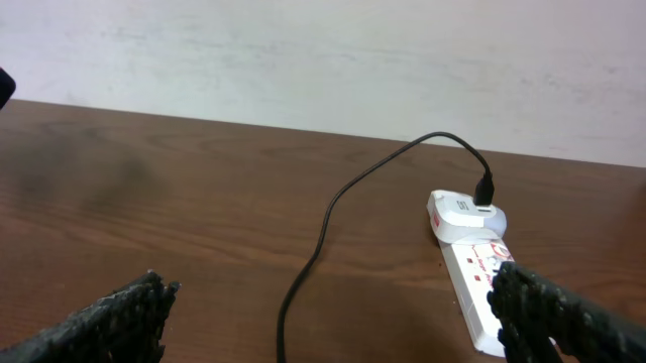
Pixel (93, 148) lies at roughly 503 millimeters from the camera.
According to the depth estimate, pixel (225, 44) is 561 millimeters from the camera.
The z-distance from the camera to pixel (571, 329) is 64 millimeters.
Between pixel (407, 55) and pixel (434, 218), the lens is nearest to pixel (434, 218).
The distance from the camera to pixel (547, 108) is 563 millimeters.
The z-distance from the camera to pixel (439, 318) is 287 millimeters.
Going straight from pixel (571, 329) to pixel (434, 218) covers 296 millimeters.
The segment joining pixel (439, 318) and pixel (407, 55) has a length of 417 millimeters.
